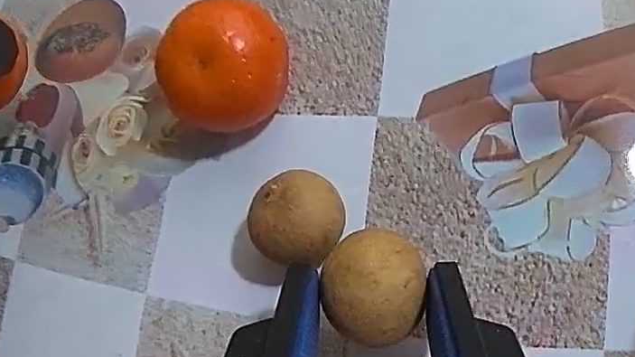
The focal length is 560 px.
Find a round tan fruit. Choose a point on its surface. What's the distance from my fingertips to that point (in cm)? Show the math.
Where the fingertips would meet: pixel (370, 290), depth ≈ 12.9 cm
Round tan fruit: pixel (295, 215), depth ≈ 13.4 cm
Ahead = object depth - fingertip depth = 13.4 - 12.9 = 0.5 cm
Right of the fingertips ≈ -1.8 cm
Down from the fingertips ≈ -1.7 cm
Straight-line distance = √(ahead² + right² + down²) = √(0.5² + (-1.8)² + (-1.7)²) = 2.5 cm
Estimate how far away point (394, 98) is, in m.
0.163
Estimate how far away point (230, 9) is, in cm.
15.0
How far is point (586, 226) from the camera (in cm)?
13.7
